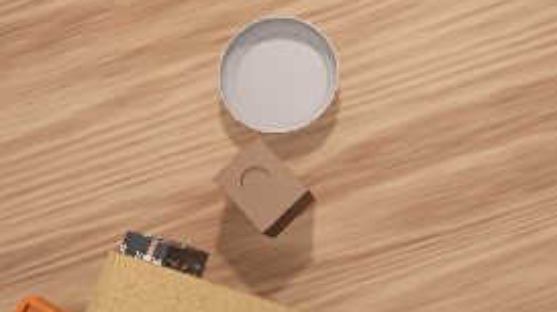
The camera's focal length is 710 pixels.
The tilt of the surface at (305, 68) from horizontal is 0 deg.
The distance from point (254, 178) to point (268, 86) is 4.3 inches.
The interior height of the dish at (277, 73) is 0.9 inches.
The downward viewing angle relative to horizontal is 77 deg.
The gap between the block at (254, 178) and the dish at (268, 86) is 0.4 inches.
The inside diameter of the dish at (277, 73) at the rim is 4.3 inches.
